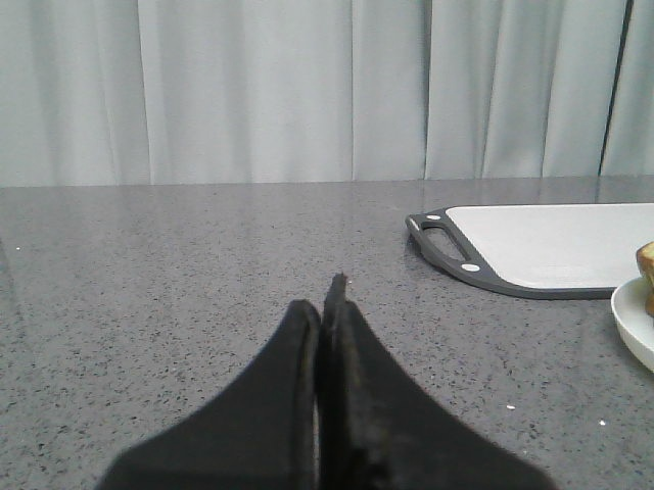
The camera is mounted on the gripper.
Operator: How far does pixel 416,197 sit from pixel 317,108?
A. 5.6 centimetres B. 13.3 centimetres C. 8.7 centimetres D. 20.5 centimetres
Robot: D.
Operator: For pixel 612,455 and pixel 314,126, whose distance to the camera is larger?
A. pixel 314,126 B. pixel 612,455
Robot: A.
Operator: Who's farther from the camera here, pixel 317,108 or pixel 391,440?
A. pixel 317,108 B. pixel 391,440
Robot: A.
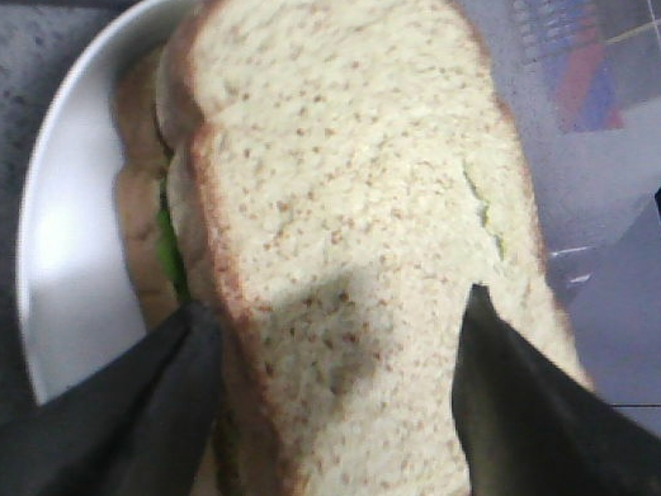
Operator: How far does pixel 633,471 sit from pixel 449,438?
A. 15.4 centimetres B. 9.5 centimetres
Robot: B.
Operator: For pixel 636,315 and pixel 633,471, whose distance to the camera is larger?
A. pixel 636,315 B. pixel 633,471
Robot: A.
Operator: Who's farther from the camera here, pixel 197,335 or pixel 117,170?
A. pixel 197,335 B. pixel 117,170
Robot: B.
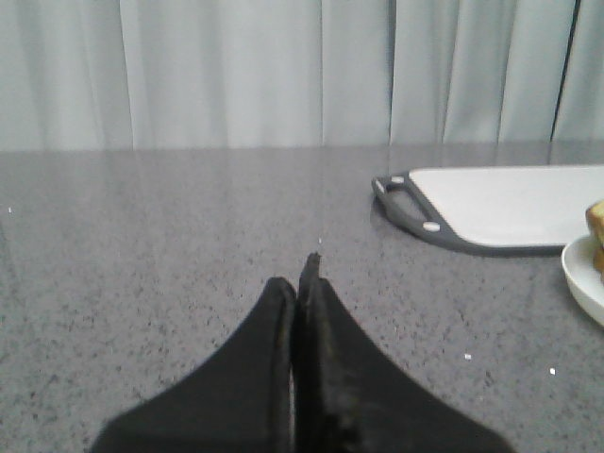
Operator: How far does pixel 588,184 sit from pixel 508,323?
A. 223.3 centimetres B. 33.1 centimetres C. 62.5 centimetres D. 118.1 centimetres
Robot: B.
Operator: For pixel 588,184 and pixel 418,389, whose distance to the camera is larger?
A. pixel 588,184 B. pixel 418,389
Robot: A.
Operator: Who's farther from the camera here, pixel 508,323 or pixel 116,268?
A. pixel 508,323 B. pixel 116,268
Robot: B.
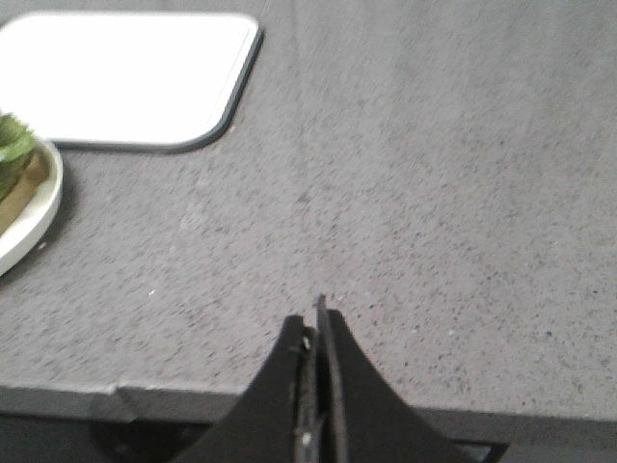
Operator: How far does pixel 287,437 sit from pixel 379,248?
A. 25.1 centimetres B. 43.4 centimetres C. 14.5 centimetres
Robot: A.
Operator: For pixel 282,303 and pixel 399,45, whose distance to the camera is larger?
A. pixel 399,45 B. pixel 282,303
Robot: A.
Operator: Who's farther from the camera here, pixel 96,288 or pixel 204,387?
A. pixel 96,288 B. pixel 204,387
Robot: A.
